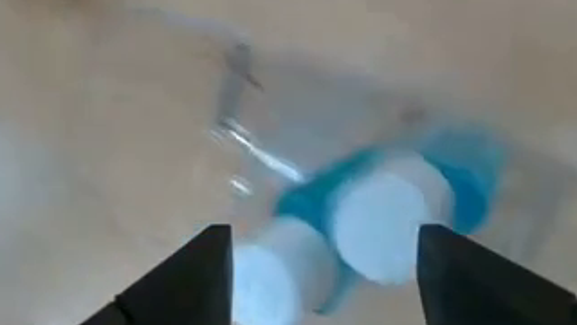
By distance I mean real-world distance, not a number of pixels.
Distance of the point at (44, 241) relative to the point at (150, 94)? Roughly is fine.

104 mm.

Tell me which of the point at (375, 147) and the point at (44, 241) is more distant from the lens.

The point at (44, 241).

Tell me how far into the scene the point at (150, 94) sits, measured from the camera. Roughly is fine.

252 mm.

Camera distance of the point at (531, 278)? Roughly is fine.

83 mm.

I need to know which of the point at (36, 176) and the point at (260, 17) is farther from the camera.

The point at (36, 176).

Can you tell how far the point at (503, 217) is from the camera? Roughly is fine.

202 mm.

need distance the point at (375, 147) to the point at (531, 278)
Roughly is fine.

134 mm.

